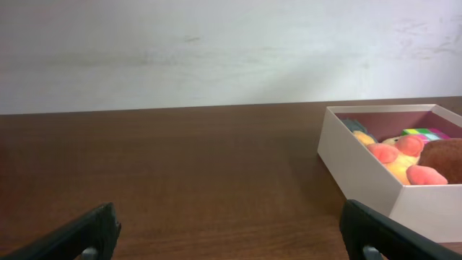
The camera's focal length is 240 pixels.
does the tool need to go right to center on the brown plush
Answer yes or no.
yes

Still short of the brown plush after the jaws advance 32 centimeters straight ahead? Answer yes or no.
no

